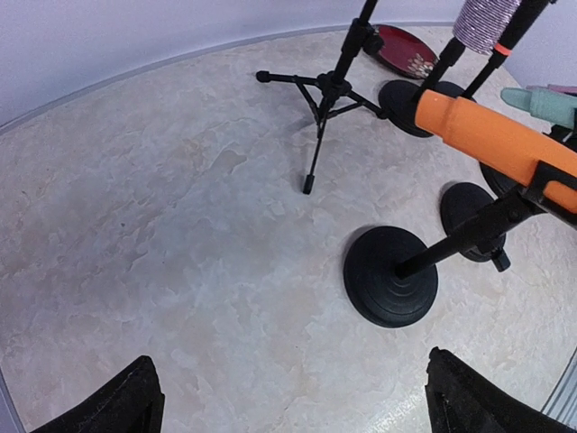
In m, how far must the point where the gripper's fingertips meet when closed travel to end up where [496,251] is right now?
0.183

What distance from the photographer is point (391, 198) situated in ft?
1.233

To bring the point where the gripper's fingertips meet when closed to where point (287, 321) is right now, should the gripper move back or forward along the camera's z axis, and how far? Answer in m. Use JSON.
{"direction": "forward", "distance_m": 0.199}

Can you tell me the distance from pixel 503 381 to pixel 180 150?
490 millimetres

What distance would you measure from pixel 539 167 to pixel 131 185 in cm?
35.5

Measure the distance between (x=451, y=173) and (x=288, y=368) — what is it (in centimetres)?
34.3

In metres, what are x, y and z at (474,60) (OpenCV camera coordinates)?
(0.438, -0.369, 0.603)

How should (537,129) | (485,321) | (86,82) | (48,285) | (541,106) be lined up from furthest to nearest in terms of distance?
1. (537,129)
2. (86,82)
3. (485,321)
4. (48,285)
5. (541,106)

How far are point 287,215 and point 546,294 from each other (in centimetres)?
42.2

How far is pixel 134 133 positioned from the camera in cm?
34.3

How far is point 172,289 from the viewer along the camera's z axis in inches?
11.15

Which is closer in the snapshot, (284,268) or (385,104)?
(284,268)

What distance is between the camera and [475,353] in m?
0.313

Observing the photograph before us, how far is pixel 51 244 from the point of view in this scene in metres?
0.270

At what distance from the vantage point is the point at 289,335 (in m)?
0.288

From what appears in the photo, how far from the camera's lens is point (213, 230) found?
0.315m

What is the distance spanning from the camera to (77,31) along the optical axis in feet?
0.963

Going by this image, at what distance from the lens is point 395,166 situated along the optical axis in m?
0.400

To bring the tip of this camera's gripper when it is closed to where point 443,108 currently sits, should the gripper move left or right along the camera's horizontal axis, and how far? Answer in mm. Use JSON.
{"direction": "right", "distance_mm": 87}

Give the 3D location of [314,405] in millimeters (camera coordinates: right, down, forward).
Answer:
(23, 177, 263)

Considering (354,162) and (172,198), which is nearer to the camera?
(172,198)

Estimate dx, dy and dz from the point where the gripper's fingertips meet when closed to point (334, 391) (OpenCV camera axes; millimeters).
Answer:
(42, 116, 178)

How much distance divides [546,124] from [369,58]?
0.506 metres

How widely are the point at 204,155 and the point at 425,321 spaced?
310 millimetres

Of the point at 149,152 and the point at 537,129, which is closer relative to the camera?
the point at 149,152

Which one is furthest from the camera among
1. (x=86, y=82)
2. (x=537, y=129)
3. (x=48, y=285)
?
(x=537, y=129)

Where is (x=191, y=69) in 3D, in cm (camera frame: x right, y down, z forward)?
(-13.7, -20.6, 40.0)
